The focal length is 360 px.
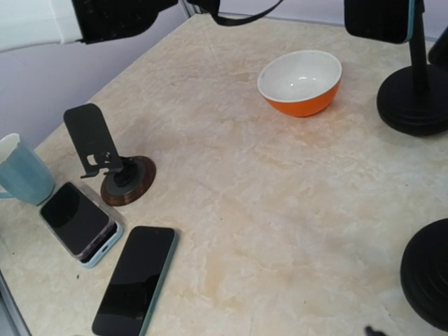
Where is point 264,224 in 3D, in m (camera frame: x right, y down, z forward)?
(0.051, 0.064, 0.403)

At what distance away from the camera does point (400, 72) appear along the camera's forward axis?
17.27 inches

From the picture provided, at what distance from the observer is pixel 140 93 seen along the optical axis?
703 mm

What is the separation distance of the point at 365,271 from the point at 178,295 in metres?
0.20

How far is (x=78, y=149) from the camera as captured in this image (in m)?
0.48

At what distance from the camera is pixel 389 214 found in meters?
0.35

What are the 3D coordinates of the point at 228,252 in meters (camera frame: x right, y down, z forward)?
(0.009, 0.095, 0.395)

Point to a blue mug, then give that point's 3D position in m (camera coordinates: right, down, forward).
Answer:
(21, 176), at (-0.317, 0.013, 0.525)

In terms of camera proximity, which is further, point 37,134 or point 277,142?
point 37,134

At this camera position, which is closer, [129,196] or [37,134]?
[129,196]

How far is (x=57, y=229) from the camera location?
1.596ft

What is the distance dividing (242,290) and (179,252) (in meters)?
0.10

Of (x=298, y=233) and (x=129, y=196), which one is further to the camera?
(x=129, y=196)

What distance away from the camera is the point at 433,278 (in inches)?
11.19

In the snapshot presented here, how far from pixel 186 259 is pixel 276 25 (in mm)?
523

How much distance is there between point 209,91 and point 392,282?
17.06 inches

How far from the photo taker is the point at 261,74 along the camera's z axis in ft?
1.65

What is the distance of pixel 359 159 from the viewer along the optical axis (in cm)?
41.5
